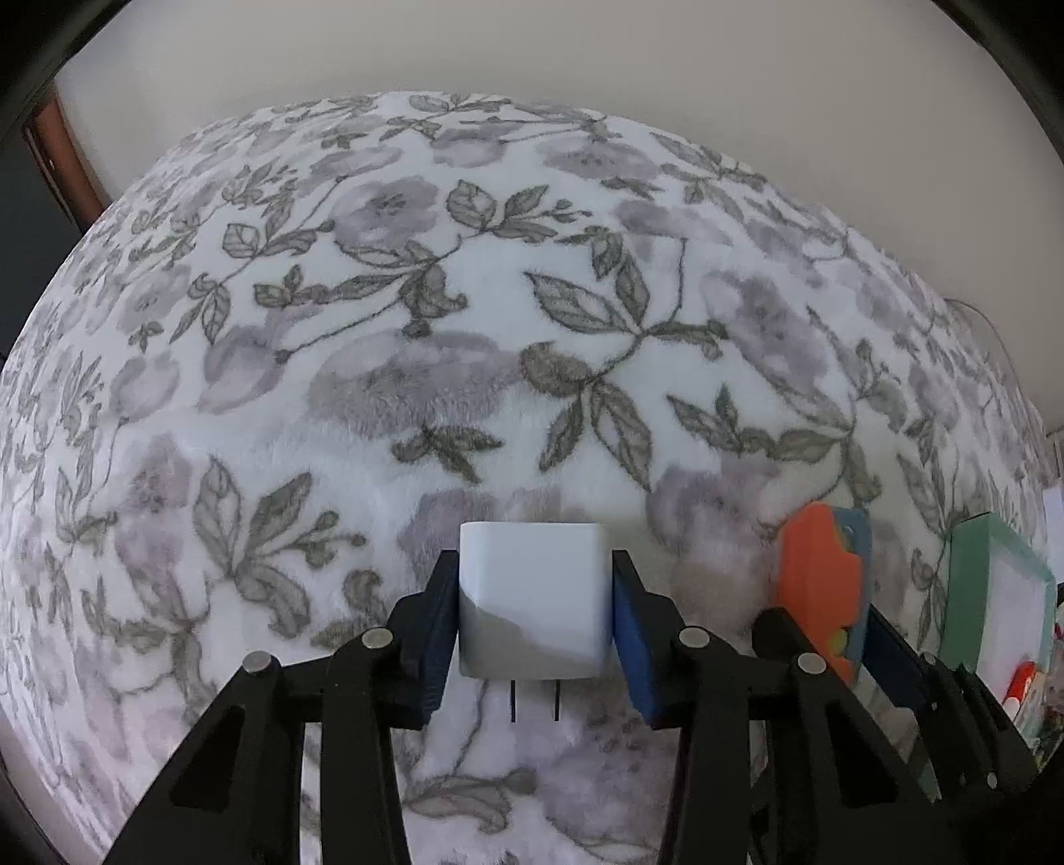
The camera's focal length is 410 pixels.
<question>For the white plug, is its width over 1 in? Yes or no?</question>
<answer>yes</answer>
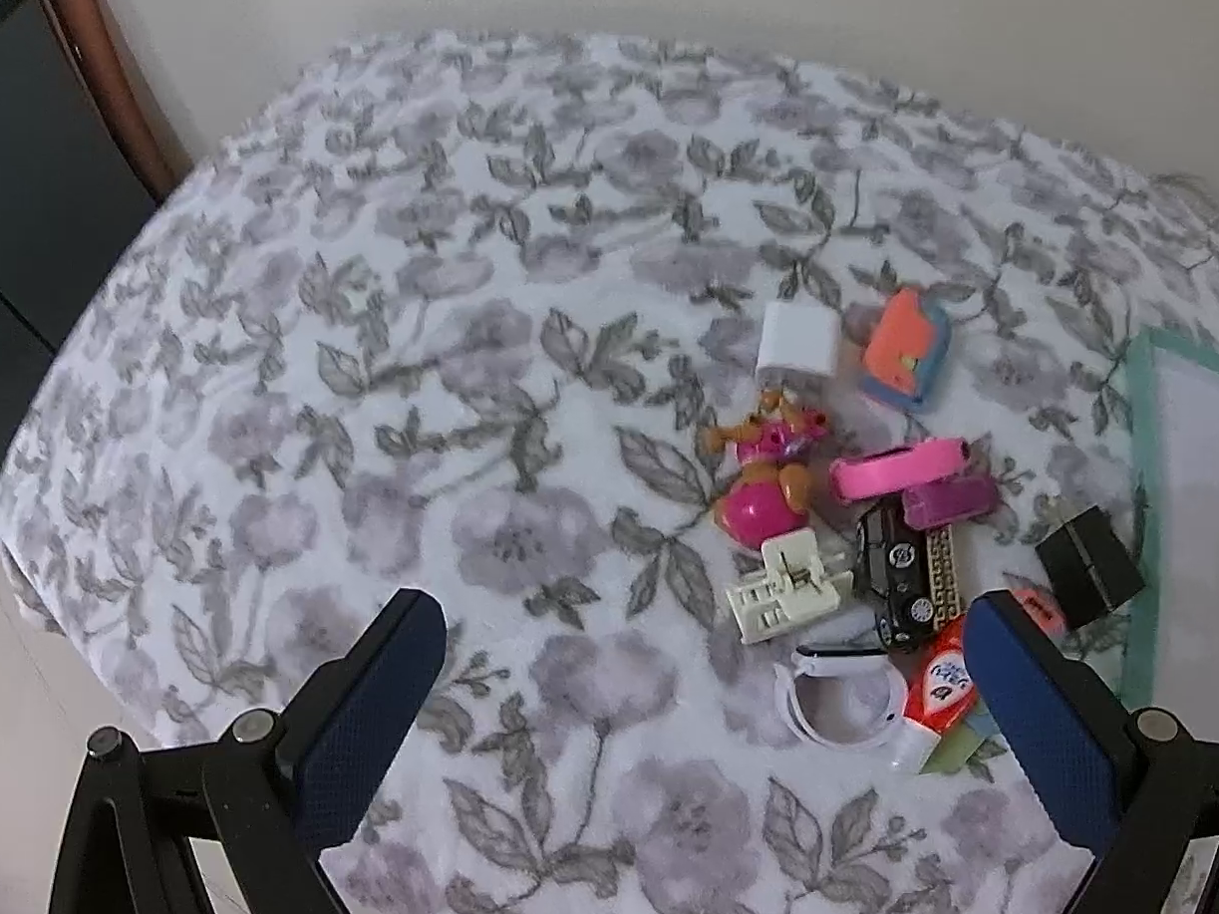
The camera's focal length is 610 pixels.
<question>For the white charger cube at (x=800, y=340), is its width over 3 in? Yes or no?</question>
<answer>no</answer>
